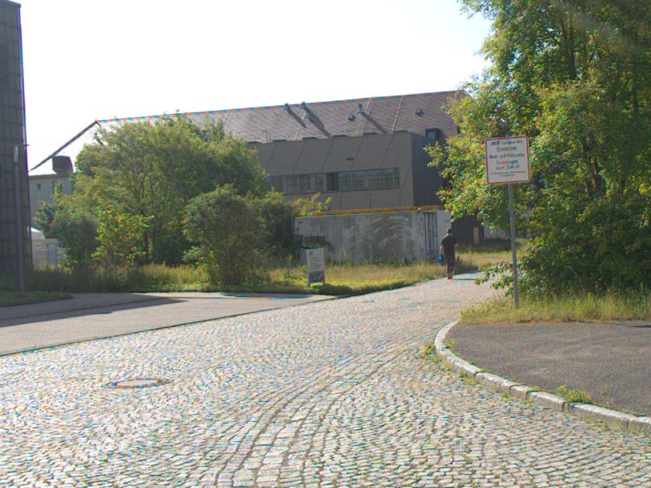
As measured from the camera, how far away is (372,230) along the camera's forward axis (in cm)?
4722

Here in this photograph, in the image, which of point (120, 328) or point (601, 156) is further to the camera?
point (120, 328)

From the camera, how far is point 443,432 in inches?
337

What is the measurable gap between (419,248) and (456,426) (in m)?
37.9

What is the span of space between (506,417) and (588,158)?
1332cm

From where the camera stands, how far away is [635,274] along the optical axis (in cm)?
1822

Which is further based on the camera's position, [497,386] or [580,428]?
[497,386]

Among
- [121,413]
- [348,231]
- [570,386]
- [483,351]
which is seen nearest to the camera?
[570,386]

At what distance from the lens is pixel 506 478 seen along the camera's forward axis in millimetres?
6755

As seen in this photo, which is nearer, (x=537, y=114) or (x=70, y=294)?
(x=537, y=114)

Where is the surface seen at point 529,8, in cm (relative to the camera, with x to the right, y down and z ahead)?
(377, -416, 1970)

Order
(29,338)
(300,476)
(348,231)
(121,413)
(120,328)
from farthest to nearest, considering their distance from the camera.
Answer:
(348,231), (120,328), (29,338), (121,413), (300,476)

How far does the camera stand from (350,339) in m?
16.7

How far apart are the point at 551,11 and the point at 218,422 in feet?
40.4

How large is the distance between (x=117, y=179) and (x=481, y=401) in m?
41.9

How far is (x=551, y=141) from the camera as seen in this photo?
1876cm

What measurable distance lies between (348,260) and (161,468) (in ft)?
131

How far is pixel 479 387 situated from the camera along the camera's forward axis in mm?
10834

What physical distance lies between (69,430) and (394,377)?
3.83 meters

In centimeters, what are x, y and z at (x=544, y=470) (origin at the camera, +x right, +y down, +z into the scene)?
(143, 142, 696)

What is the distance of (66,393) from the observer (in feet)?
40.2

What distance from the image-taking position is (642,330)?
1443 cm

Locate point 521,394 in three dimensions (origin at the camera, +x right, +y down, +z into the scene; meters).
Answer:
(1.86, 1.37, 10.12)
